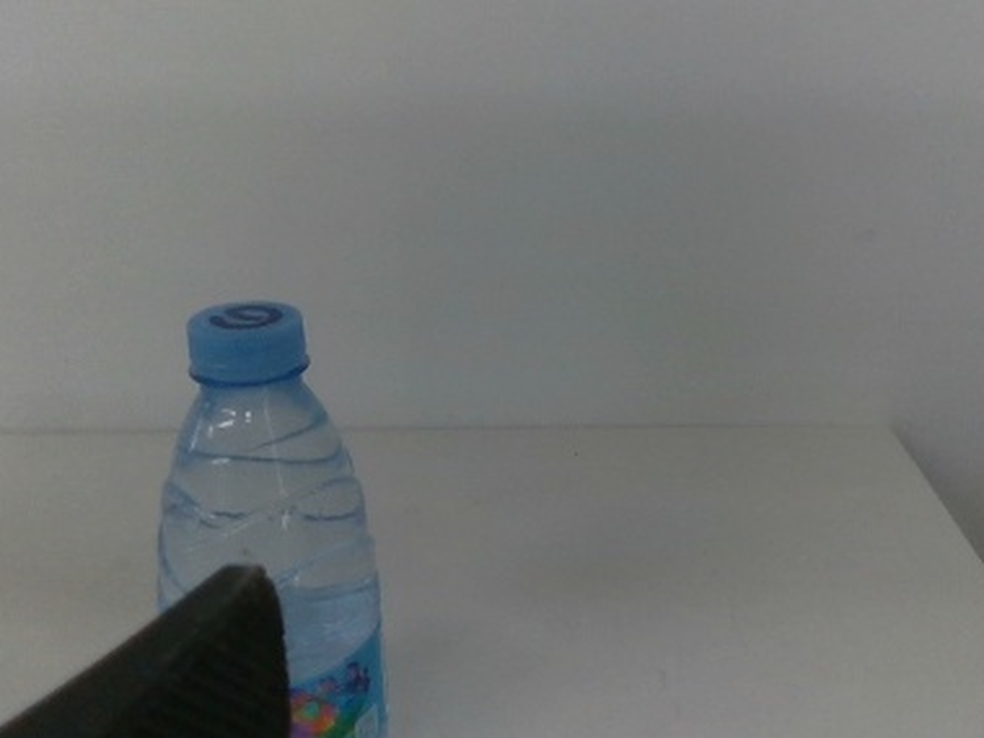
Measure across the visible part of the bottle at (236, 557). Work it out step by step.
True size ~ 5.9 cm
Endpoints: (159, 561), (371, 551)
Size in pixels = sqrt((371 - 159)**2 + (561 - 551)**2) = 212 px
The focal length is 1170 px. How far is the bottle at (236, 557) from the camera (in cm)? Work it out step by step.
Depth = focal length * true size / size in pixels = 1170 * 5.9 / 212 = 32.6 cm
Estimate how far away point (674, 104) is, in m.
0.588
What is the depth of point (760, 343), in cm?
63.8
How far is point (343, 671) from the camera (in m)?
0.346
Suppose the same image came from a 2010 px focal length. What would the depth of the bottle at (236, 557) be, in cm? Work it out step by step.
Depth = focal length * true size / size in pixels = 2010 * 5.9 / 212 = 55.9 cm
